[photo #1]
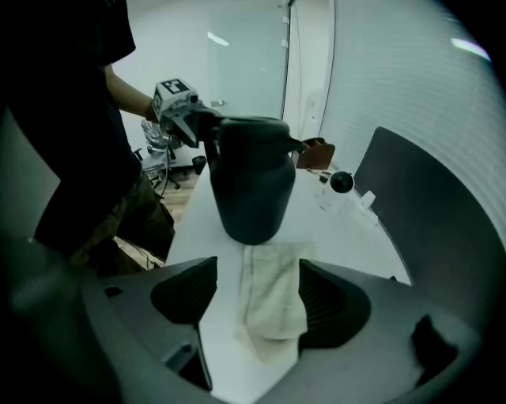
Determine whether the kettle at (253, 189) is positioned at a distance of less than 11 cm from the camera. No
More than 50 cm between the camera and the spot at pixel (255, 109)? Yes
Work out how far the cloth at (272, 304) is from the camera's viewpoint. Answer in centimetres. Estimated at 16.3 cm.
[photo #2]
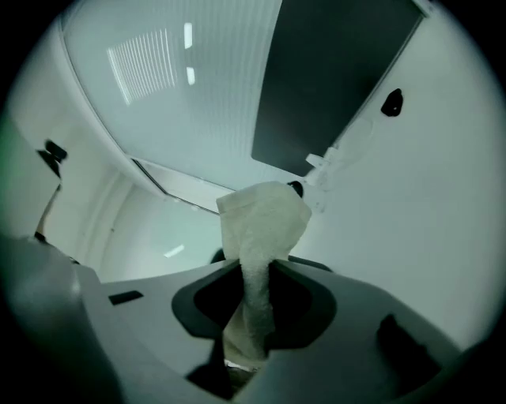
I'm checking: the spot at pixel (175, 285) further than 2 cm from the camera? Yes
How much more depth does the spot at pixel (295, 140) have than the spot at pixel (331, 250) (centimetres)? That's about 12.4 cm.
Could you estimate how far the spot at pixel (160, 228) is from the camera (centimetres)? Depth: 155.0 cm.
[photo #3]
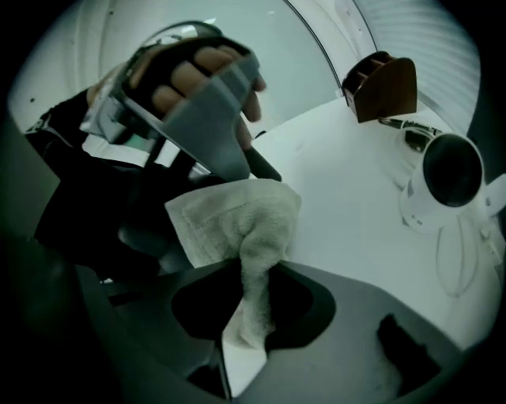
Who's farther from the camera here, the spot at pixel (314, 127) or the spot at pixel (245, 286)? The more distant is the spot at pixel (314, 127).
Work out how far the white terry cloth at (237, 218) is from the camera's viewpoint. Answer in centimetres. Approximately 10.0 cm.
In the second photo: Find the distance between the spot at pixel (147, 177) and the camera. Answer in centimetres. Estimated at 128.3 cm.
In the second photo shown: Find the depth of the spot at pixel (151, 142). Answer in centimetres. Roughly 58.5 cm from the viewpoint.
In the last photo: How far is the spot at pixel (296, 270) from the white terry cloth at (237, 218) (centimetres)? That's roughly 6.0 cm.
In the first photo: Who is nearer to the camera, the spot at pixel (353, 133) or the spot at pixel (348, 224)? The spot at pixel (348, 224) is closer.
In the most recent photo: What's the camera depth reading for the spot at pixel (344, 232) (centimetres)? Roughly 14.4 cm from the viewpoint.
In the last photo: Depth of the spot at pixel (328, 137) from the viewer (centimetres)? Maybe 23.5 cm.
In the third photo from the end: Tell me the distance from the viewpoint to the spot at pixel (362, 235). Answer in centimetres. Looks like 25.0 cm.
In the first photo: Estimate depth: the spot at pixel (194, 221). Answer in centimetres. Roughly 28.2 cm from the viewpoint.
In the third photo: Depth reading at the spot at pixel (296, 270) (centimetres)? The depth is 6.9 cm.
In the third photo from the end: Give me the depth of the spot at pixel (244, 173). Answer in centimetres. Depth: 14.2 cm.
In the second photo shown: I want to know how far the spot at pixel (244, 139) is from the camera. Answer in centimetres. Maybe 45.7 cm.
